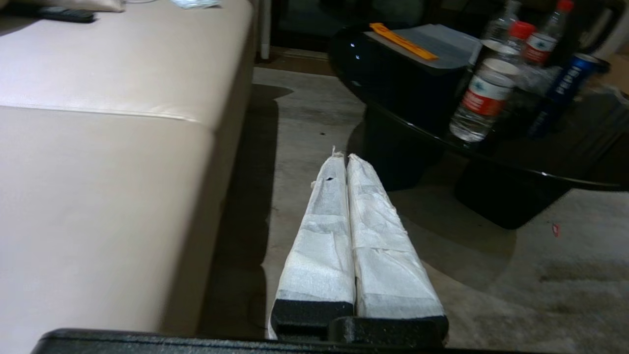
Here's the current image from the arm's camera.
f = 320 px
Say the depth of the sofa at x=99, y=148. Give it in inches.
18.1 in
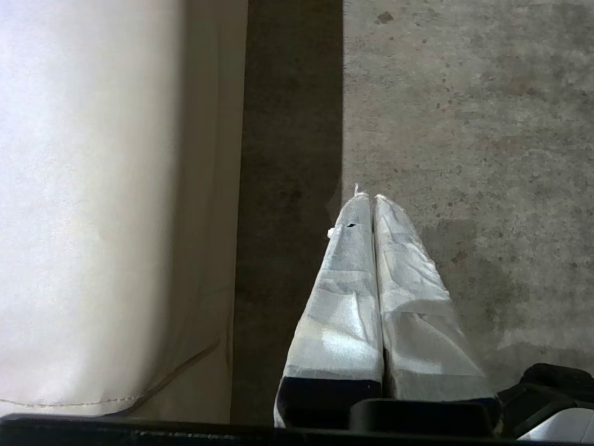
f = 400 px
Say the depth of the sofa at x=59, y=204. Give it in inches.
7.7 in
